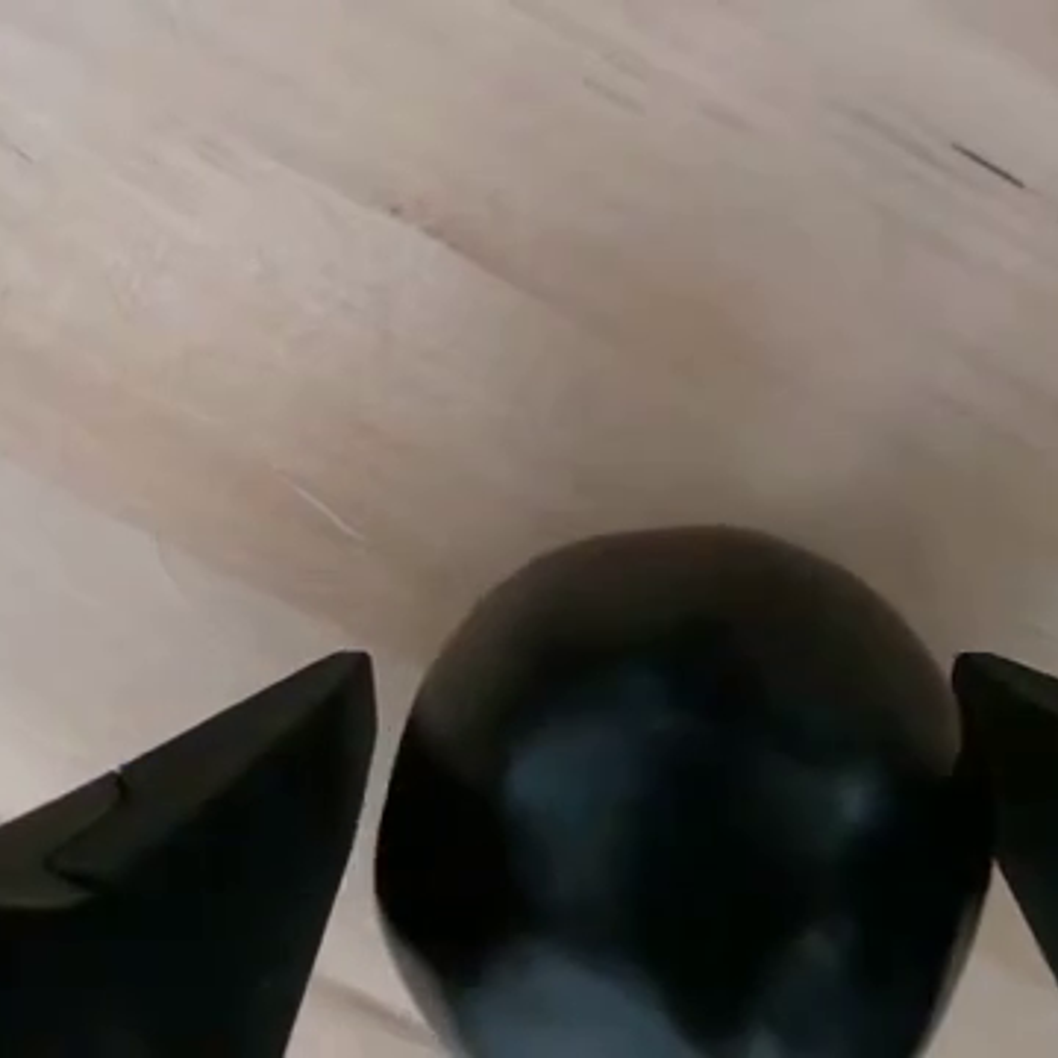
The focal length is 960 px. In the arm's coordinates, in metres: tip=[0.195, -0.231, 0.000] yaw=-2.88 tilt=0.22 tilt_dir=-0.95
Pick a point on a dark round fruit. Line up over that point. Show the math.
Dark round fruit: pixel (671, 792)
Spot straight below the gripper: (671, 703)
Error right in the image ~ 0.000 m
Error up in the image ~ 0.003 m
Image right, in the arm's axes = (cos(yaw), sin(yaw)) = (cos(-2.88), sin(-2.88)) = (-0.966, -0.259)
Image up, in the arm's axes = (-sin(yaw), cos(yaw)) = (0.259, -0.966)
Move = error right * image right + error up * image up = 0.000 * (-0.966, -0.259) + 0.003 * (0.259, -0.966) = (0.001, -0.003) m
Goal = tip + move = (0.195, -0.231) + (0.001, -0.003) = (0.196, -0.234) m
Length of the move = sqrt(0.001**2 + (-0.003)**2) = 0.003 m
Lined up before the move (within 0.02 m)? 0.003 < 0.02, so yes
